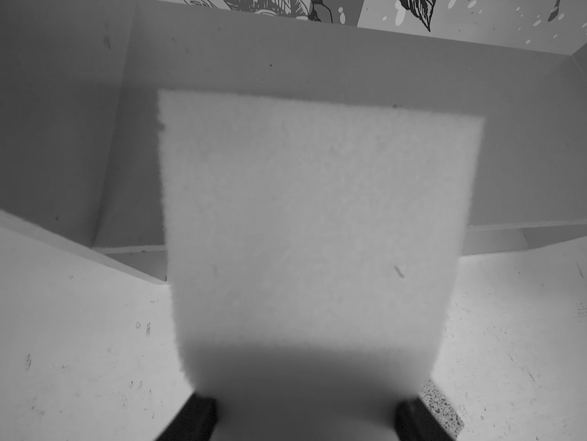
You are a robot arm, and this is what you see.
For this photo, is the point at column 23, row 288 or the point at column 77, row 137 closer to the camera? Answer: The point at column 77, row 137.
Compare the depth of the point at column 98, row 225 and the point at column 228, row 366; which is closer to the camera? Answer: The point at column 228, row 366.
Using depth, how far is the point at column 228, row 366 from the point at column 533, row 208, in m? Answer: 0.265 m.
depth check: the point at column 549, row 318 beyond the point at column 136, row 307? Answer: Yes.
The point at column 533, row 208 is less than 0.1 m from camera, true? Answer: No.
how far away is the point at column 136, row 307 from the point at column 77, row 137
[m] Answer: 0.187 m.
